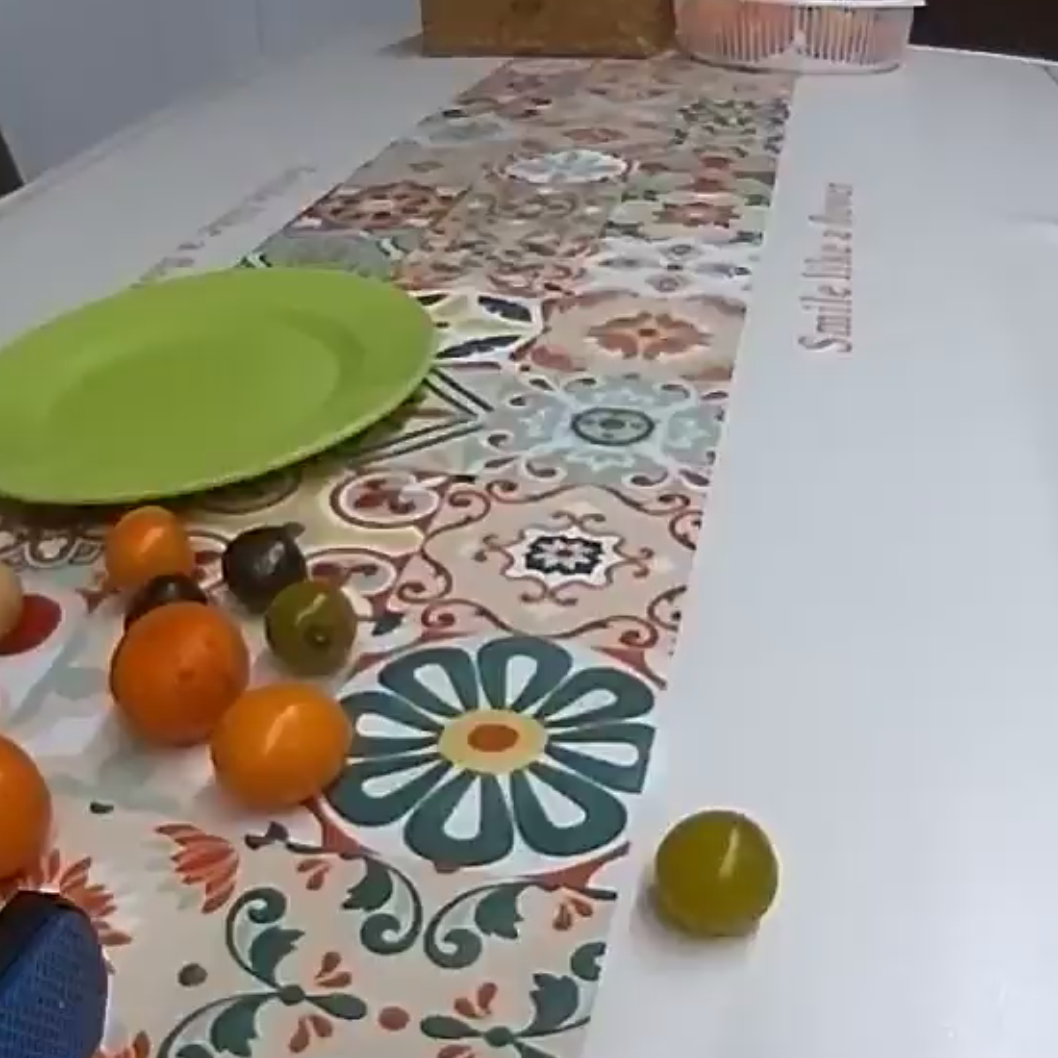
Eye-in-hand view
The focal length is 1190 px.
The green fruit seen at (720, 866) has a width of 28 millimeters.
The green fruit seen at (720, 866) and the green plate seen at (164, 389) differ in depth, and the closer of them is the green fruit.
